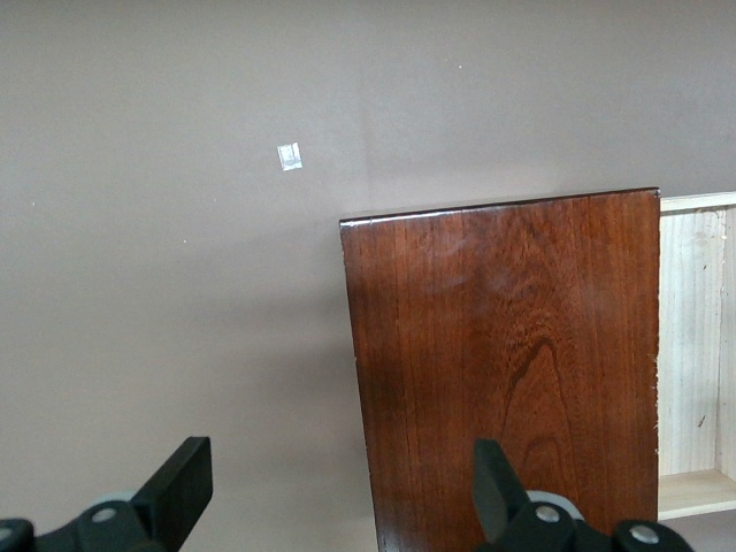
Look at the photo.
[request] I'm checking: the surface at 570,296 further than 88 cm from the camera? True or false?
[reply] false
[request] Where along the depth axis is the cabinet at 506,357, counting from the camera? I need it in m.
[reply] 0.369 m
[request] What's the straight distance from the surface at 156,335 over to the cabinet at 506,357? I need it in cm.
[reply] 43.5 cm
